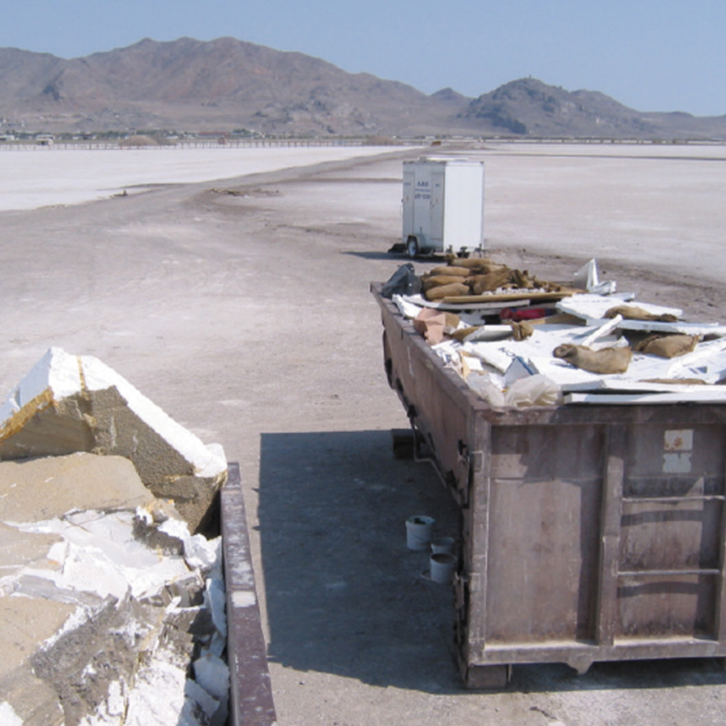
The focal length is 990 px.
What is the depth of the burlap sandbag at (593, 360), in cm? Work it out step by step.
Edge pixels: (553, 355), (631, 359)
Real size ≈ 38.9 cm
Size in the image = √((631 - 553)² + (359 - 355)²) = 78 px
Distance = focal length · real size / size in the image = 990 · 38.9 / 78 = 493.7 cm
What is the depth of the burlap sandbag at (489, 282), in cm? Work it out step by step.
Edge pixels: (470, 287), (512, 274)
Real size ≈ 32.3 cm
Size in the image = √((512 - 470)² + (287 - 274)²) = 44 px
Distance = focal length · real size / size in the image = 990 · 32.3 / 44 = 726.7 cm
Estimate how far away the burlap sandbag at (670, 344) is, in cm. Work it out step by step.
Edge pixels: (636, 346), (695, 346)
Real size ≈ 30.6 cm
Size in the image = 695 - 636 = 59 px
Distance = focal length · real size / size in the image = 990 · 30.6 / 59 = 513.5 cm
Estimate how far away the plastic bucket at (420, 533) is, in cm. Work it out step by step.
Edge pixels: (420, 515), (420, 550)
Real size ≈ 21.6 cm
Size in the image = 550 - 515 = 35 px
Distance = focal length · real size / size in the image = 990 · 21.6 / 35 = 611.0 cm
